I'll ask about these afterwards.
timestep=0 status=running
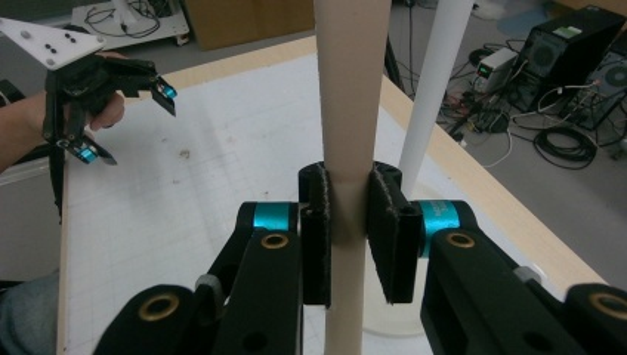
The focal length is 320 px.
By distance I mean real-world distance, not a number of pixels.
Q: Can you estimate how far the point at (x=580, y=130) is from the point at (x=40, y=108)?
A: ~179.2 cm
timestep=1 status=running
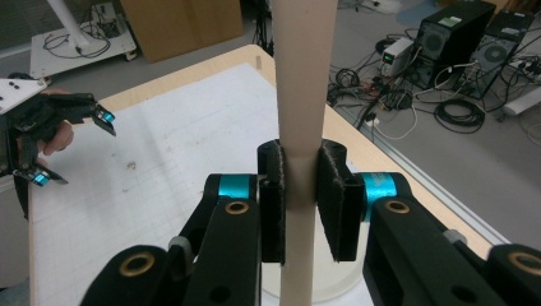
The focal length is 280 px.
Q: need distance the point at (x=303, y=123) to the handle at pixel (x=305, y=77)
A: ~1.4 cm
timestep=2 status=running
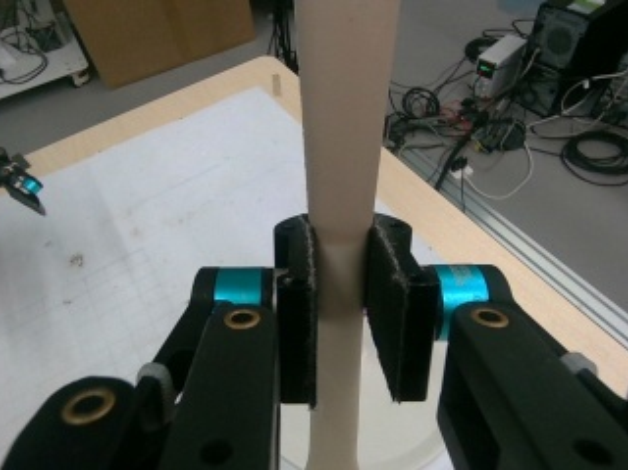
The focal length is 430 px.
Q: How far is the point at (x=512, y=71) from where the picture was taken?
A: ~155.2 cm
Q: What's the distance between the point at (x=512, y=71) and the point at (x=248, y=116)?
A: ~129.5 cm
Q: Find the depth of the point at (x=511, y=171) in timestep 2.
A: ~141.0 cm
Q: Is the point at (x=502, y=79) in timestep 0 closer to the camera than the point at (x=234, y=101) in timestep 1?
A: nope
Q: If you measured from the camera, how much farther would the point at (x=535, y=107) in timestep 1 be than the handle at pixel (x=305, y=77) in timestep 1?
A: ~133.6 cm
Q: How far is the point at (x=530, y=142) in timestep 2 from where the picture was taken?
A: ~148.3 cm
